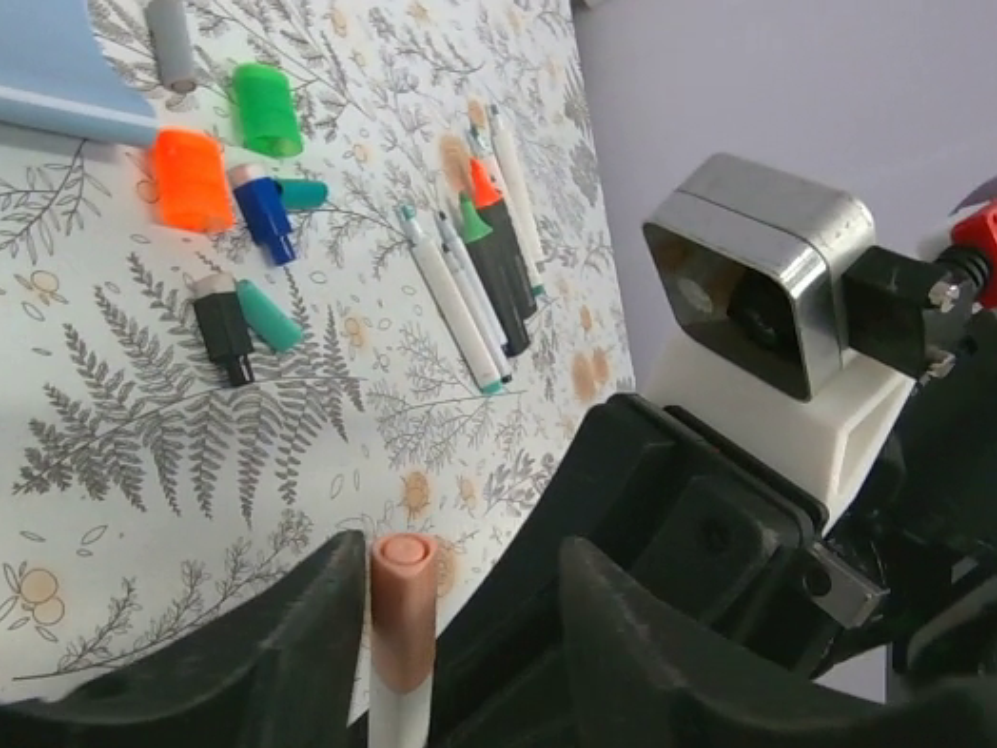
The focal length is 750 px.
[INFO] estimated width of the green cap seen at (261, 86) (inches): 0.9
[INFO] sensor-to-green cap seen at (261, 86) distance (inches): 11.7
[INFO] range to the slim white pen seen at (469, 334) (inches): 16.1
